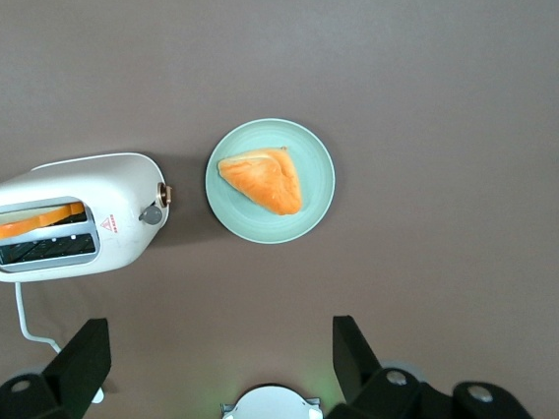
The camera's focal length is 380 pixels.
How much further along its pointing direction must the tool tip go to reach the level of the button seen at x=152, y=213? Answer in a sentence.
Along the tool axis, the button seen at x=152, y=213 sits beyond the tool tip by 32 cm.
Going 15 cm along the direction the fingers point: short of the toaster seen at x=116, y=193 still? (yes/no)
Yes.
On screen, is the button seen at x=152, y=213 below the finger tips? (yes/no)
No.
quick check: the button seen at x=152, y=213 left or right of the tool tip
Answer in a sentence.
The lateral correction needed for the button seen at x=152, y=213 is to the left.
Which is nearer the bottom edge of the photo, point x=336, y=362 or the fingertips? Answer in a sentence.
Point x=336, y=362 is closer to the bottom edge than the fingertips.
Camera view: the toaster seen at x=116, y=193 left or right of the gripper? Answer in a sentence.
With respect to the fingers, the toaster seen at x=116, y=193 is located on the left.
